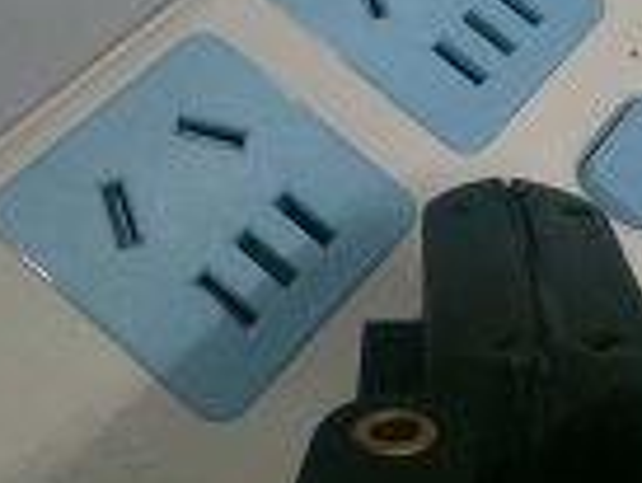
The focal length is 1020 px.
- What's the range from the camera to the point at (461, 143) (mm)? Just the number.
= 119
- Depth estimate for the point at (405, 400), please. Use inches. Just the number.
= 2.9
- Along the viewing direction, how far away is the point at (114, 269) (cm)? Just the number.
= 10.7
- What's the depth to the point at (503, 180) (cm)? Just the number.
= 11.8
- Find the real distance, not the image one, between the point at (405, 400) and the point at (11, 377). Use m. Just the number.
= 0.045
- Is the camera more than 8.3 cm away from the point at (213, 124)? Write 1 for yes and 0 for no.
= 1
